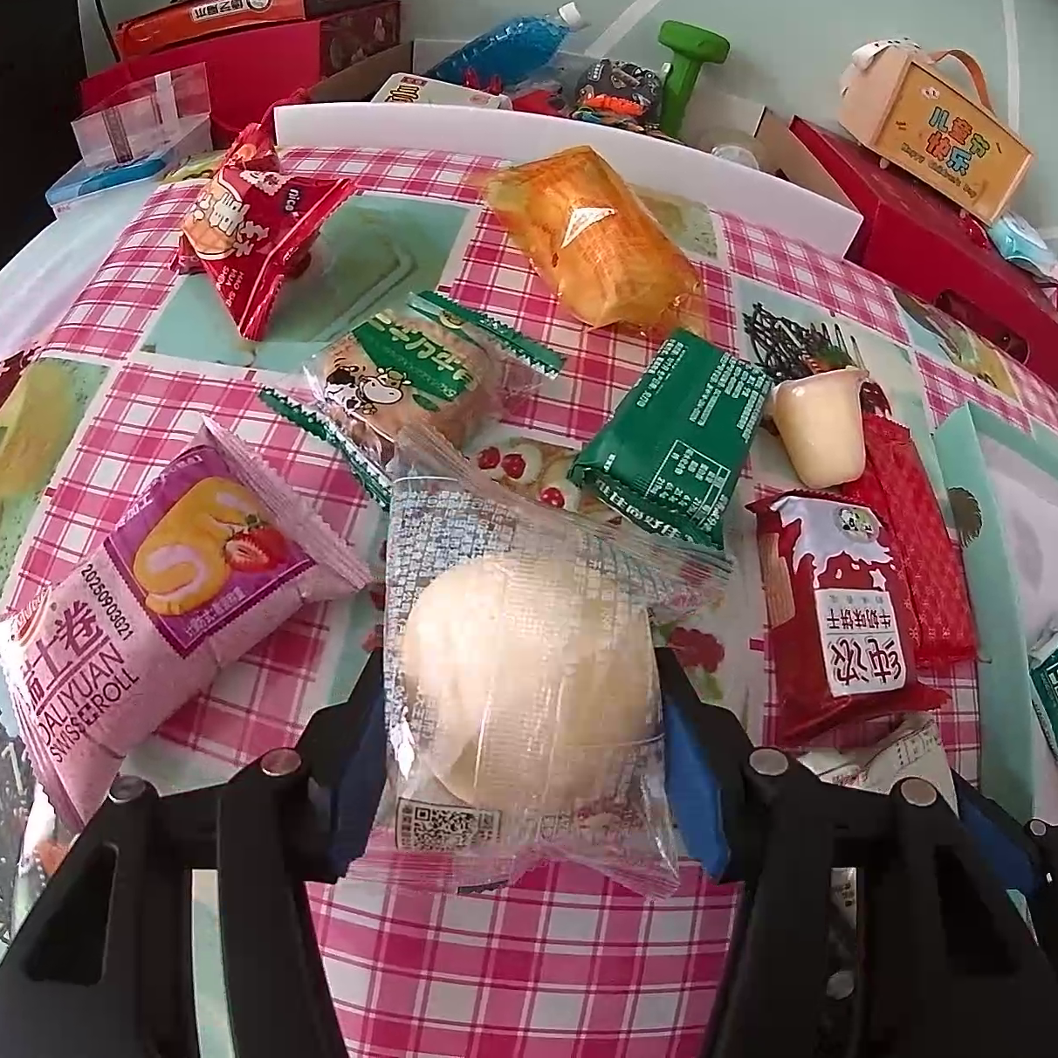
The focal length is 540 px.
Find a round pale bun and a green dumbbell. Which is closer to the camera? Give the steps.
Round pale bun: at (527, 657), depth: about 9.1 cm
Green dumbbell: at (677, 90), depth: about 40.1 cm
Compare the depths: 9.1 < 40.1
Closer: round pale bun
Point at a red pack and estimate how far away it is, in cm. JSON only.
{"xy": [833, 583], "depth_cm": 13.5}
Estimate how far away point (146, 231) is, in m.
0.20
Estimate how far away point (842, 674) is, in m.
0.12
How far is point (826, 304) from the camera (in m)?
0.24
